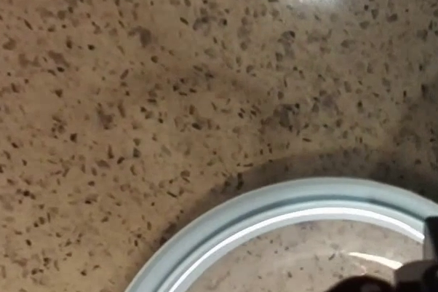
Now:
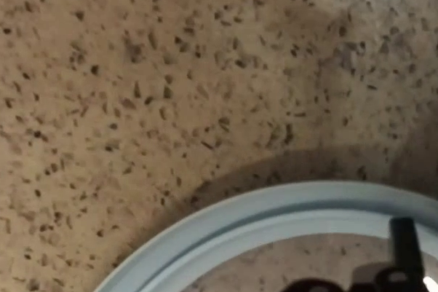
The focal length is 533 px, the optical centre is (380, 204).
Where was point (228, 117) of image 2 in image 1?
[189, 170]
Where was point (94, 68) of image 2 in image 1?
[72, 135]
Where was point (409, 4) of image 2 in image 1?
[334, 71]
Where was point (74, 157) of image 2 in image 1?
[59, 211]
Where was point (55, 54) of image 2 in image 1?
[39, 125]
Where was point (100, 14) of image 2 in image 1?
[76, 91]
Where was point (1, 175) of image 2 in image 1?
out of view
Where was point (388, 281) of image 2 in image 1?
on the gripper
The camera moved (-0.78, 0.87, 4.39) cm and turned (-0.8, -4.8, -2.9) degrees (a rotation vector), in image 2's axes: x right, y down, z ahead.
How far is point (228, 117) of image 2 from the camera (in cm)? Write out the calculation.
In image 1: (189, 170)
Lens distortion: small
Corrected for the turn = (189, 170) rotated by (0.8, 4.8, 2.9) degrees = (240, 155)
Shift in y = 155 - 117 = 38 px
Pixels from centre = 155 - 204 = -49 px
Depth = (focal length * move down - pixels from centre * move ahead) / shift = (533 * 0.87 - (-49) * 4.39) / 38 = (463.71 - (-215.11)) / 38 = 678.82 / 38 = 17.9 cm
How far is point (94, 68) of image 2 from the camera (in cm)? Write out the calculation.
In image 1: (72, 135)
Lens distortion: small
Corrected for the turn = (72, 135) rotated by (0.8, 4.8, 2.9) degrees = (132, 117)
Shift in y = 117 - 68 = 49 px
Pixels from centre = 117 - 204 = -87 px
Depth = (focal length * move down - pixels from centre * move ahead) / shift = (533 * 0.87 - (-87) * 4.39) / 49 = (463.71 - (-381.93)) / 49 = 845.64 / 49 = 17.3 cm
